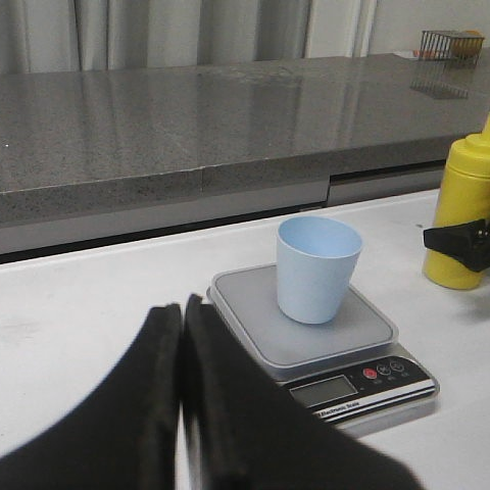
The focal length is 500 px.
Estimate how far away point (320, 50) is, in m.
1.330
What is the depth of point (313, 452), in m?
0.063
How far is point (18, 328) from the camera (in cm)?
51.9
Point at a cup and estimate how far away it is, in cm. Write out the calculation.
Location: (317, 247)
Endpoints: (319, 216), (319, 323)
Span in the image = 323 − 216 = 107 px
Actual span ≈ 10.1 cm
Distance = focal length × actual span / span in the image = 500 × 10.1 / 107 = 47.2 cm
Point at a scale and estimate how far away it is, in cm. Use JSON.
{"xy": [345, 368], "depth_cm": 44.8}
